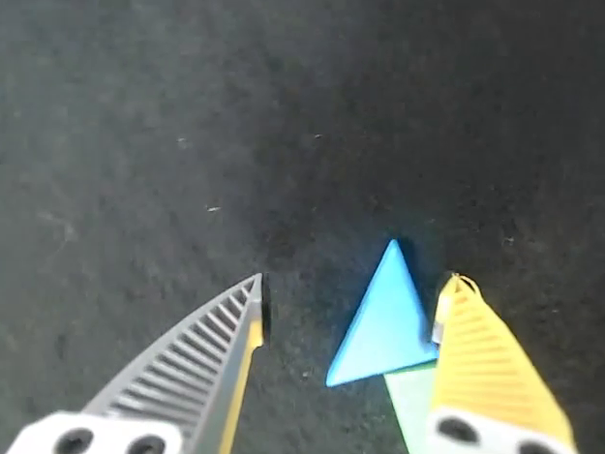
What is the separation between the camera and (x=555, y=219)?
11.1 cm

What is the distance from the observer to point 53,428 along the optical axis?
7.1 cm

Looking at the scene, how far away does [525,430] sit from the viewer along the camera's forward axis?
0.248 ft

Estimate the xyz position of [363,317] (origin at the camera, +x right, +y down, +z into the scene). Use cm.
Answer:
(1.7, 2.5, 12.2)

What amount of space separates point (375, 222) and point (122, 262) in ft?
0.267

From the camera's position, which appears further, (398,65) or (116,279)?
(116,279)

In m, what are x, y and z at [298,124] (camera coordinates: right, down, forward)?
(-0.001, -0.028, 0.118)

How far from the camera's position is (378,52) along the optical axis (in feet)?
0.362

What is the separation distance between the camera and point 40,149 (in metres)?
0.136

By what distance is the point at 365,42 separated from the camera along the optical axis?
0.362 ft

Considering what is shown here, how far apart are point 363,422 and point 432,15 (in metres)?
0.116

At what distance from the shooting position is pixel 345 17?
4.33 inches

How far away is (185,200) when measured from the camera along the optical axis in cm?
13.0

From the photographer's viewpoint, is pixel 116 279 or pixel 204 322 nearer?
pixel 204 322

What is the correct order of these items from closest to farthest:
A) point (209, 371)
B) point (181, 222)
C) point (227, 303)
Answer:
point (209, 371), point (227, 303), point (181, 222)

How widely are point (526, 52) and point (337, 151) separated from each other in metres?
0.050

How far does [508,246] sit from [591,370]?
0.041 meters
